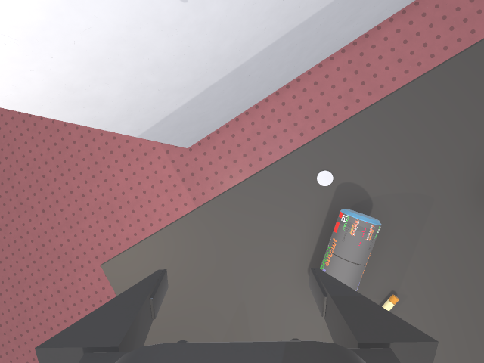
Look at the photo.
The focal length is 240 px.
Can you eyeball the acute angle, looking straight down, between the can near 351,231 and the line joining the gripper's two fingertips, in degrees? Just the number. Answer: 72
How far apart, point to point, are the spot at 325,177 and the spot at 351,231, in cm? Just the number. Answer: 8.7
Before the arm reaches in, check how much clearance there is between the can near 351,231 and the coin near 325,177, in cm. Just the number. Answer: 4.0
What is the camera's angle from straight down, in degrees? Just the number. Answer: 11
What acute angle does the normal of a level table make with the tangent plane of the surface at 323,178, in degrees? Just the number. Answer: 90
